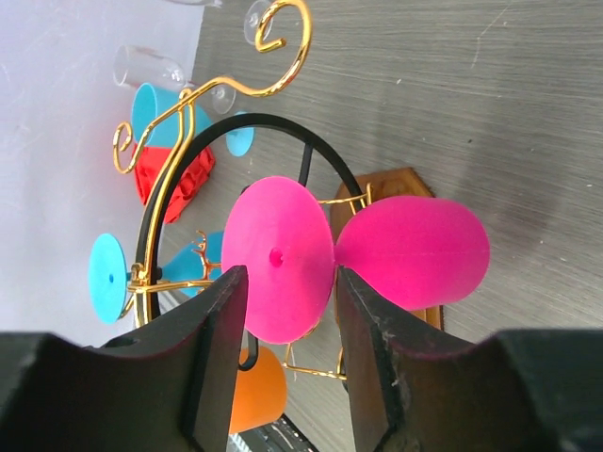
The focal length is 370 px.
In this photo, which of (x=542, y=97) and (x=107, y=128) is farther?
(x=107, y=128)

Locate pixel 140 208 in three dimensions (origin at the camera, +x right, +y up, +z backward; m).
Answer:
(-0.353, 0.049, -0.837)

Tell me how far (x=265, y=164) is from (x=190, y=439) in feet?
1.729

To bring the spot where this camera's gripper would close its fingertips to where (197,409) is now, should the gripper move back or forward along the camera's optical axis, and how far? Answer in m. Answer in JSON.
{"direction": "back", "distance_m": 0.078}

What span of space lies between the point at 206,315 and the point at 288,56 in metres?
0.525

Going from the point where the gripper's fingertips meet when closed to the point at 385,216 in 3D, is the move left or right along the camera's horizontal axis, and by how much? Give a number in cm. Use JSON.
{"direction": "right", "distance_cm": 5.5}

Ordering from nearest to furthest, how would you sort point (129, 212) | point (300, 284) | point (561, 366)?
point (561, 366)
point (300, 284)
point (129, 212)

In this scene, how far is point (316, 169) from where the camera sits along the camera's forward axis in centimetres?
50.7

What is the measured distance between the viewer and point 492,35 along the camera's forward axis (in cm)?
34.9

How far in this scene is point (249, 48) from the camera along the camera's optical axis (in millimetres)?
602

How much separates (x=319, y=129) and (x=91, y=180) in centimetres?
50.8

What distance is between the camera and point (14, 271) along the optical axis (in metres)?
0.715

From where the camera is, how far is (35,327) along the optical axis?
2.576ft

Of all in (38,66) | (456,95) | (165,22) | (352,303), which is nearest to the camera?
(352,303)

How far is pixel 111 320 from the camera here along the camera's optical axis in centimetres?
29.6

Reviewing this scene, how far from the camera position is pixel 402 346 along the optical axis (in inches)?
2.72

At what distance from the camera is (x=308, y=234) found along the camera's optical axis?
0.493 ft

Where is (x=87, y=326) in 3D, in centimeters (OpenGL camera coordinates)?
(-49.3, -22.6, -86.4)

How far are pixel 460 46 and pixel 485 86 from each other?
0.052m

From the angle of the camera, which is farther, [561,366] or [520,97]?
[520,97]

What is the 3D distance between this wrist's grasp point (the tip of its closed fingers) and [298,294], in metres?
0.009

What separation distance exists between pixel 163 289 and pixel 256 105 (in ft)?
1.425

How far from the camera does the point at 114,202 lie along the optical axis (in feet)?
2.599

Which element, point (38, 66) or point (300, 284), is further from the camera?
point (38, 66)

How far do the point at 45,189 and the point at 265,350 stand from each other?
567 millimetres

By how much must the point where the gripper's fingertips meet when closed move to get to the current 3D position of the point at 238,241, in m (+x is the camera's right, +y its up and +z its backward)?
(-0.025, 0.012, -0.026)

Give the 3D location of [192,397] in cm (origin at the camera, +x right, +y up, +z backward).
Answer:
(-2.0, -3.2, -6.9)
